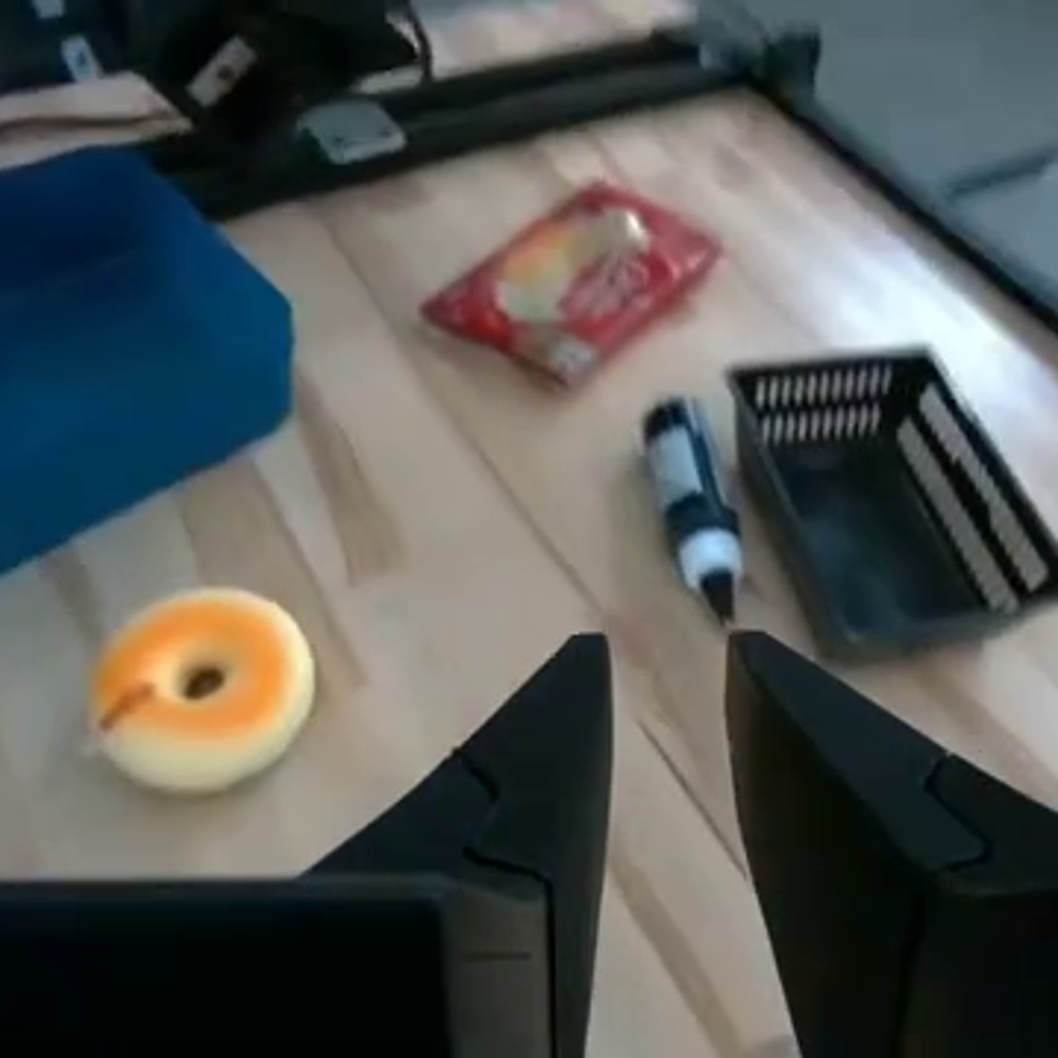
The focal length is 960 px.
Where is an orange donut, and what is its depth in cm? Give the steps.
Location: (207, 665)
Opposite edges: (92, 690), (312, 690)
Span in pixels = 312 − 92 = 220 px
Actual span ≈ 8.0 cm
Depth = focal length × actual span / span in pixels = 960 × 8.0 / 220 = 34.9 cm
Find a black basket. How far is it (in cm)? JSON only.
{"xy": [927, 556], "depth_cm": 46.7}
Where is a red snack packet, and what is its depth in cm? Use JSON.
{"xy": [553, 304], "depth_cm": 53.1}
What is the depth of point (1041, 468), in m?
0.51
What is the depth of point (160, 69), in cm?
36.2
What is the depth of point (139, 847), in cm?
35.1
